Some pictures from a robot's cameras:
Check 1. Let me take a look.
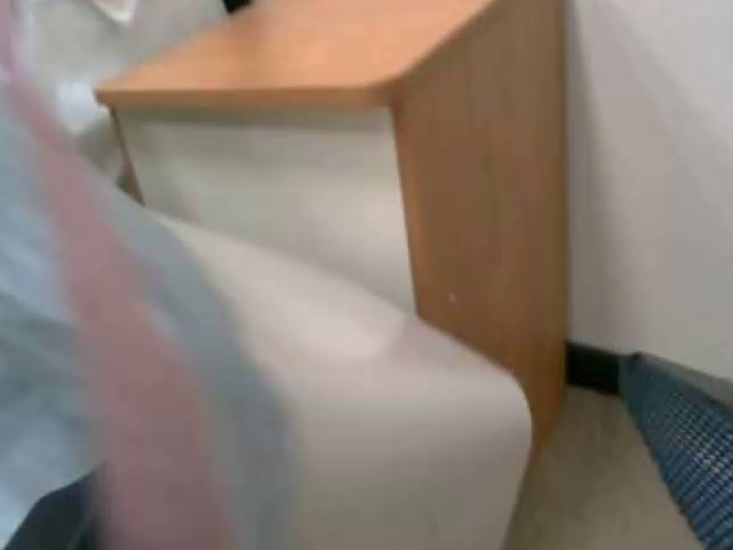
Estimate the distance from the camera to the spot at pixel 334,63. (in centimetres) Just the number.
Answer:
43.8
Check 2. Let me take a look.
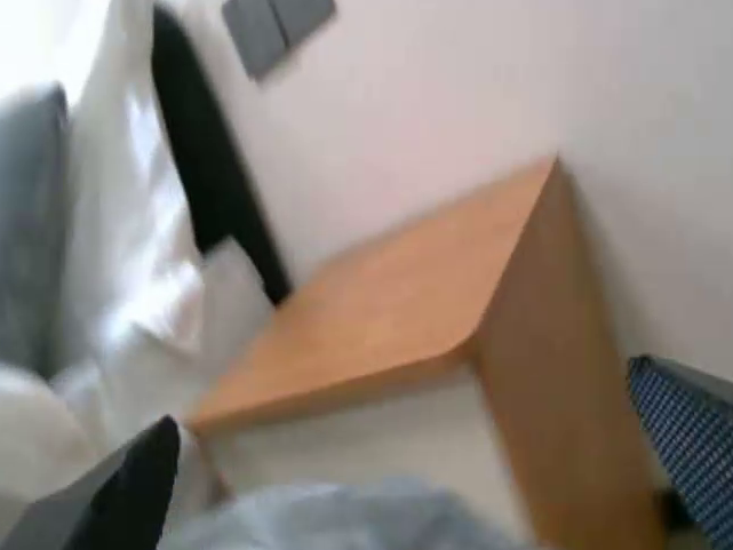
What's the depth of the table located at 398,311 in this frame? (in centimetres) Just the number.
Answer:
54.9
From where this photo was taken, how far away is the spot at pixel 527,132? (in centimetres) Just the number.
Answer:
69.8
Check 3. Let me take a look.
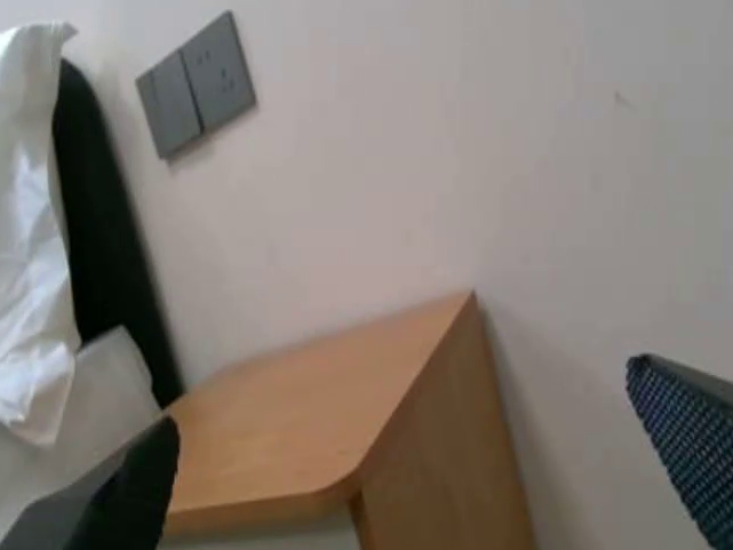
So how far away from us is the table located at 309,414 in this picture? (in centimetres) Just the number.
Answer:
47.6
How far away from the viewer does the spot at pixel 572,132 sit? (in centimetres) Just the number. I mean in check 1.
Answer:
68.2
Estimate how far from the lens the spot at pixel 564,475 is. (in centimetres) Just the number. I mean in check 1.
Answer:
72.7
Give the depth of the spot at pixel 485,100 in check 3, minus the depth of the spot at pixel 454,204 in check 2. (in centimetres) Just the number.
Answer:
-15.5
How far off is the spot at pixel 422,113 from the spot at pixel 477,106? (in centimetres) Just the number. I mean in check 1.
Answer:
9.0
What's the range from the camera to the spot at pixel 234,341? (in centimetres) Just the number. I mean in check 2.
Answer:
82.2
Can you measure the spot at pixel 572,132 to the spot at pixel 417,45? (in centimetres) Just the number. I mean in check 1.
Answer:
33.1
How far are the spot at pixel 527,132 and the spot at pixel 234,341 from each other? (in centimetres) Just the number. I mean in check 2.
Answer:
46.2
